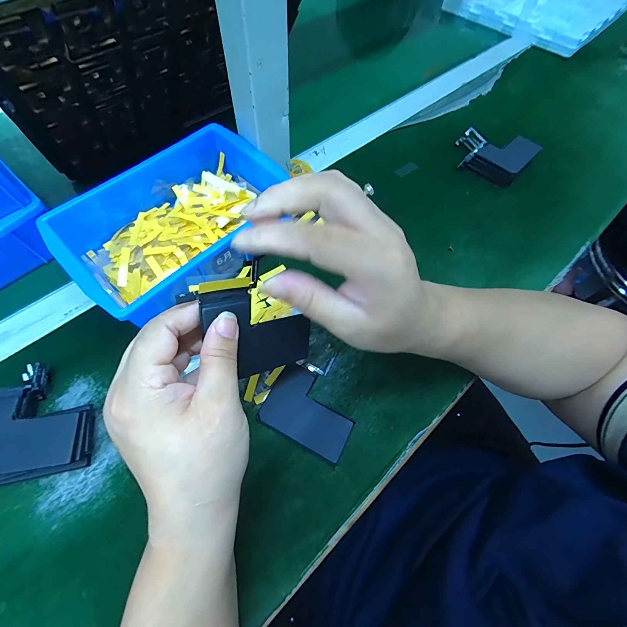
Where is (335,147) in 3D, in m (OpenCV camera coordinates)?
(0.031, -0.232, 0.421)

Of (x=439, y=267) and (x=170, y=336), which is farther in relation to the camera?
(x=439, y=267)

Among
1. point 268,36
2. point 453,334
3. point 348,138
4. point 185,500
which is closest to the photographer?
point 185,500

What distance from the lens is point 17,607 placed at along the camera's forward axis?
0.652 feet

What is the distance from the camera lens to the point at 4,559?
0.210 meters

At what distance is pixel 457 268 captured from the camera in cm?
34.2

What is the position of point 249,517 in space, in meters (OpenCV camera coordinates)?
(-0.048, 0.153, 0.226)

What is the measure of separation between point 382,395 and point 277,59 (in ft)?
0.993

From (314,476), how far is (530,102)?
2.200 ft

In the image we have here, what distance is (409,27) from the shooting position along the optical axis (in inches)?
54.71

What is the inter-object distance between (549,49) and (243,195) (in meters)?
0.689

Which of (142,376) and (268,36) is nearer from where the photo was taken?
(142,376)

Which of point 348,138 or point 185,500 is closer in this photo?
point 185,500

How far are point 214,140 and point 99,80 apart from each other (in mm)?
104

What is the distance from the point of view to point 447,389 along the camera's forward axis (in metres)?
0.277

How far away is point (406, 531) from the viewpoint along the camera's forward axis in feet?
1.002

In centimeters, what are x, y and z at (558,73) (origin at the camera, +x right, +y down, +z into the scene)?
(44.0, -43.2, 54.3)

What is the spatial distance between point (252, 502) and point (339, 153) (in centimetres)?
41.6

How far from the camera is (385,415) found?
26.4 centimetres

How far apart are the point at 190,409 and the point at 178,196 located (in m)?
0.271

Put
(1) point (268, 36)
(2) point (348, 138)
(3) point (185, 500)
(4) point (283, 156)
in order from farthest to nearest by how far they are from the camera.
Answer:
(2) point (348, 138) > (4) point (283, 156) > (1) point (268, 36) > (3) point (185, 500)

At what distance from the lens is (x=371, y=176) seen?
39.4 cm

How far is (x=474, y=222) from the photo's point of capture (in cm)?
37.5
